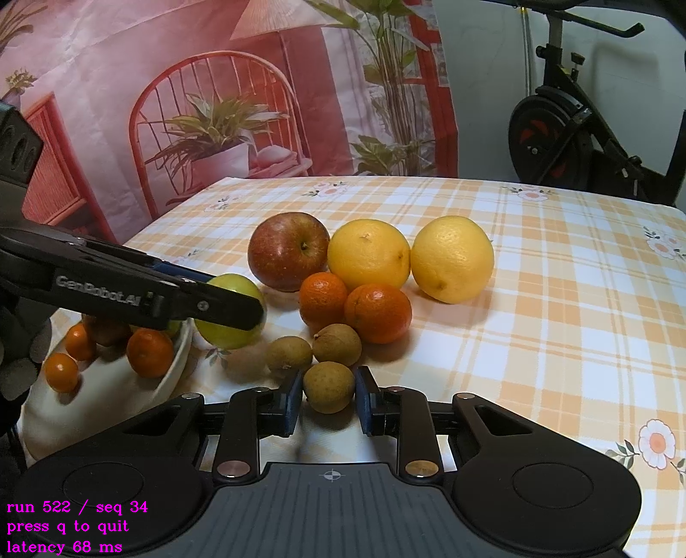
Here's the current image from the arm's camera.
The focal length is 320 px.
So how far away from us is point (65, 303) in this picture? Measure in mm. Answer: 86 mm
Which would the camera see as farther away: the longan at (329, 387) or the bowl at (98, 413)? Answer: the bowl
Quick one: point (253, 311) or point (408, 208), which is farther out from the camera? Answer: point (408, 208)
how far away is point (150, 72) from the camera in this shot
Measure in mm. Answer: 488 mm
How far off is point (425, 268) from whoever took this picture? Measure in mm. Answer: 189 mm
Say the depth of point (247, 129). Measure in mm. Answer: 664 mm
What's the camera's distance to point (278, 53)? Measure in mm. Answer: 584 mm
